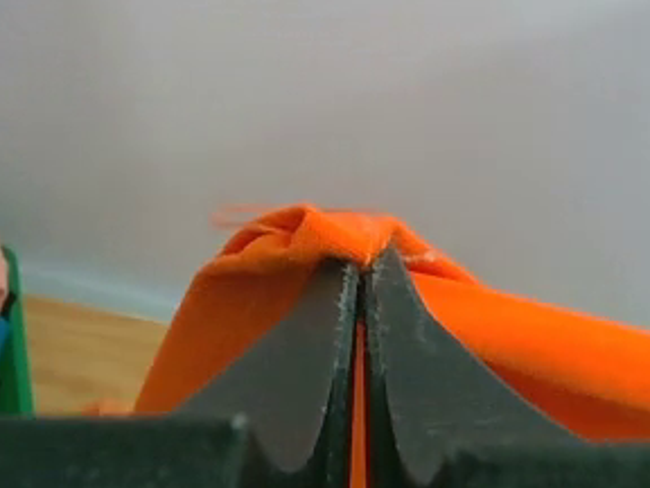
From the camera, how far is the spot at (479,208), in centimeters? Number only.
92.0

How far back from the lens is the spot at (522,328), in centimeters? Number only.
15.2

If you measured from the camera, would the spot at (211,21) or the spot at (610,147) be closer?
spot at (211,21)

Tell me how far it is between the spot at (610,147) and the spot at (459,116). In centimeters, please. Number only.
17.5

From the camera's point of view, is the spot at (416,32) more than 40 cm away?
Yes

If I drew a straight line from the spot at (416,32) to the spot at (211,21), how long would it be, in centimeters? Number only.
17.7

